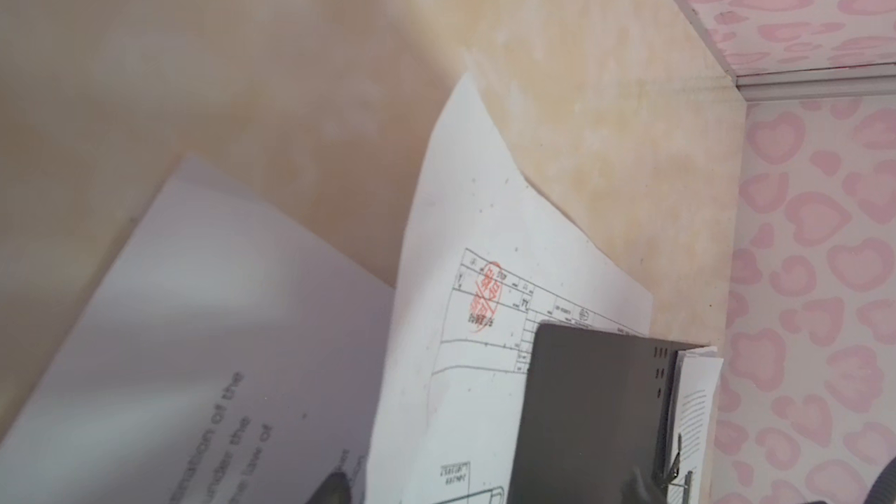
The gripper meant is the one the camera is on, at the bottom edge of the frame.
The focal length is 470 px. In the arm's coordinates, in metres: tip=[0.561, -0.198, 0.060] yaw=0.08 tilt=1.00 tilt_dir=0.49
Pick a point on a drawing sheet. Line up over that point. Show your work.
Drawing sheet: at (502, 269)
Spot straight below the gripper: (332, 432)
Error right in the image ≈ 0.077 m
Error up in the image ≈ 0.027 m
Image right, in the arm's axes = (cos(yaw), sin(yaw)) = (cos(0.08), sin(0.08)) = (0.997, 0.080)
Image up, in the arm's axes = (-sin(yaw), cos(yaw)) = (-0.080, 0.997)
Move = error right · image right + error up · image up = 0.077 · (0.997, 0.080) + 0.027 · (-0.080, 0.997) = (0.075, 0.033) m
New position = tip + move = (0.561, -0.198) + (0.075, 0.033) = (0.636, -0.165) m
Distance to move = √(0.075² + 0.033²) = 0.082 m
Lined up to begin with (within 0.02 m)? 0.082 ≥ 0.02, so no
